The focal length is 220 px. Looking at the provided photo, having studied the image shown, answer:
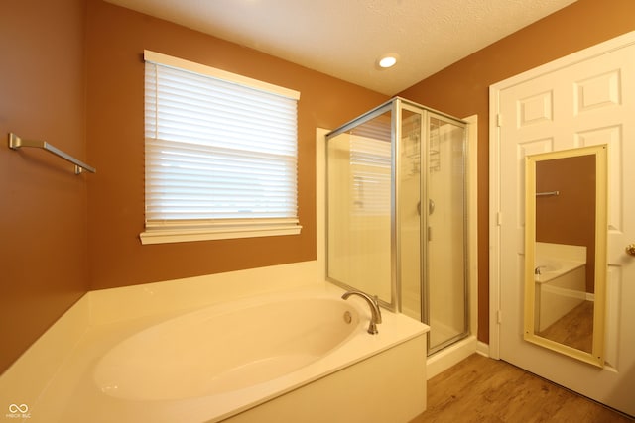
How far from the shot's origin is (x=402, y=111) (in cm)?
142

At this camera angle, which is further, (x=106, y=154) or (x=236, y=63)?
(x=236, y=63)

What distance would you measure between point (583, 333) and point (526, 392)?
49 centimetres

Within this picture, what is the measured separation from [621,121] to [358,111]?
1.69 m

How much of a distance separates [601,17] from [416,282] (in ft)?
6.12

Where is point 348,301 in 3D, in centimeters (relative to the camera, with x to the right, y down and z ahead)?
(22, 63, 153)

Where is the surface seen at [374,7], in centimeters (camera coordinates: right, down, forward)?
(35, -125, 134)

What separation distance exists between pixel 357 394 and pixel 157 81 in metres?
2.06

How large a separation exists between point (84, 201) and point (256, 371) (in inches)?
56.3

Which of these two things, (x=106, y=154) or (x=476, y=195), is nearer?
(x=106, y=154)

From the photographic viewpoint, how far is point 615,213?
3.92 feet

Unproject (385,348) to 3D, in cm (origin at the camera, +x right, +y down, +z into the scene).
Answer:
(33, 66, 106)

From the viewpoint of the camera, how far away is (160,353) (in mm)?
1172

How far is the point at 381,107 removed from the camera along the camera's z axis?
58.3 inches

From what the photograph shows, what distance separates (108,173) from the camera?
1.28 meters

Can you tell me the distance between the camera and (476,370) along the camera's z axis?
1562 mm

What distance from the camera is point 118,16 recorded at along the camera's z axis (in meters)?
1.30

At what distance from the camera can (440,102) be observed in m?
2.02

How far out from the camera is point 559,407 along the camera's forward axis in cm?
124

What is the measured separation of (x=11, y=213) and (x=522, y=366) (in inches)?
110
